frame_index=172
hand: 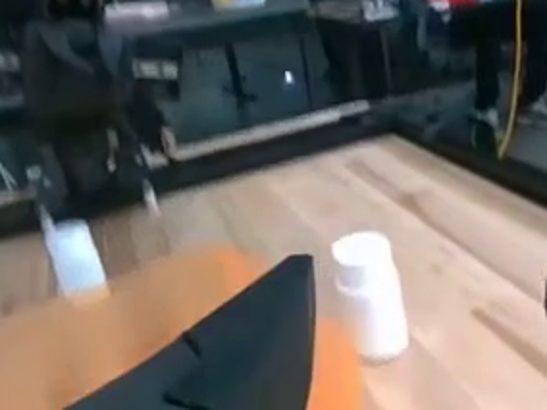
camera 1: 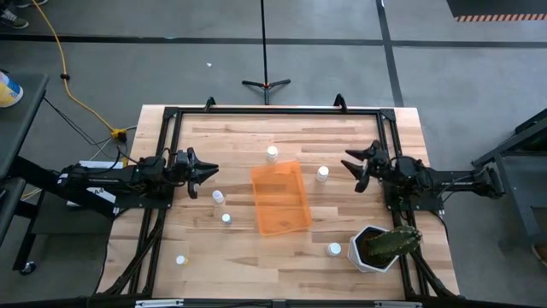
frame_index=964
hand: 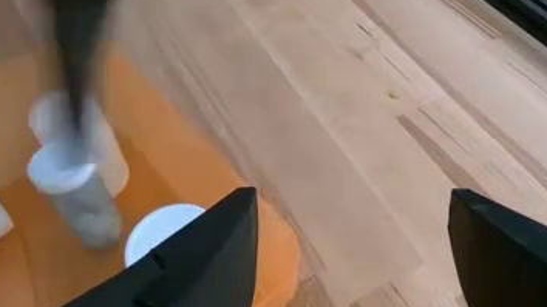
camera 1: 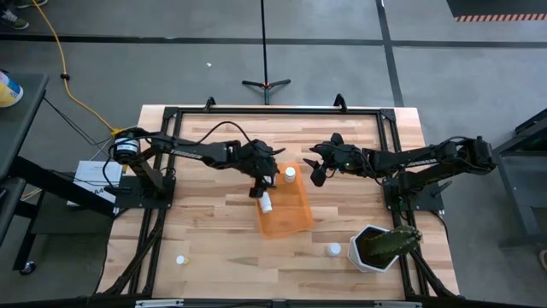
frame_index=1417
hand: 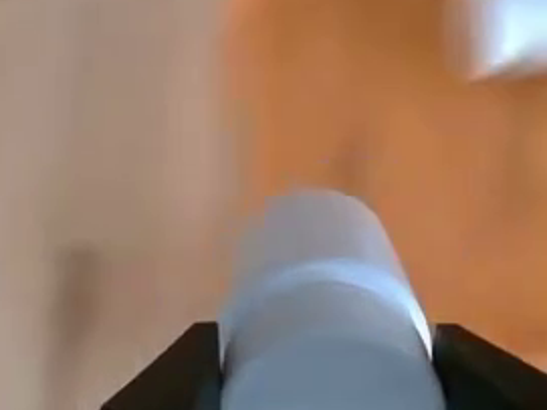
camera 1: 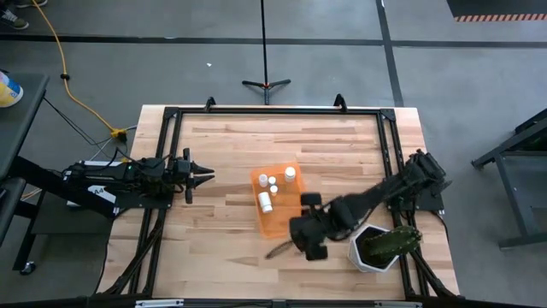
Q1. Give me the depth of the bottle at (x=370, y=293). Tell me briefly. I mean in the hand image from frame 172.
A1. 0.371 meters.

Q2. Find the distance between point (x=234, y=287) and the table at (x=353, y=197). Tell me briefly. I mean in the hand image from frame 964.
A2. Straight line: 0.197 meters.

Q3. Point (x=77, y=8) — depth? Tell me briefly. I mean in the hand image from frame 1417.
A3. 0.249 meters from the camera.

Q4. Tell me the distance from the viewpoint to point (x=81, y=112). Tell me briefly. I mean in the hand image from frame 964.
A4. Somewhere near 0.189 meters.

